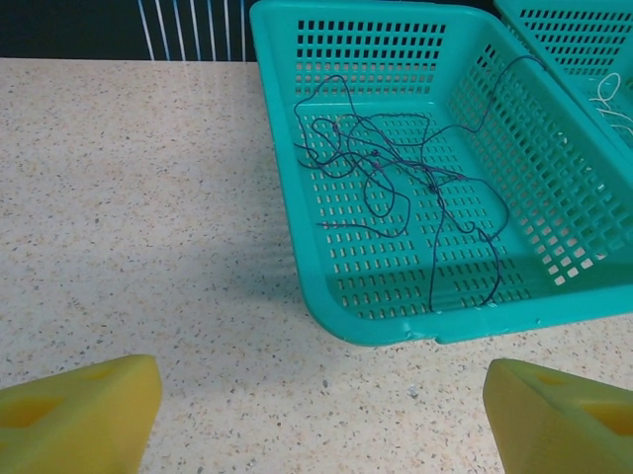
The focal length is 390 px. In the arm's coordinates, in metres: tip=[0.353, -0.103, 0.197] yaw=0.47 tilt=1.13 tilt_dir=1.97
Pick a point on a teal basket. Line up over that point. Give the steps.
Teal basket: at (429, 59)
Where the gripper would land: (279, 467)
Error right in the picture ≈ 0.138 m
Error up in the picture ≈ 0.396 m
Picture right, in the arm's axes = (cos(yaw), sin(yaw)) = (cos(0.47), sin(0.47)) = (0.892, 0.453)
Picture up, in the arm's axes = (-sin(yaw), cos(yaw)) = (-0.453, 0.892)
Move = error right × picture right + error up × picture up = 0.138 × (0.892, 0.453) + 0.396 × (-0.453, 0.892) = (-0.056, 0.416) m
Goal = tip + move = (0.353, -0.103) + (-0.056, 0.416) = (0.297, 0.313) m
Length of the move = √((-0.056)² + 0.416²) = 0.420 m
Lined up already (within 0.02 m)? 0.420 ≥ 0.02, so no
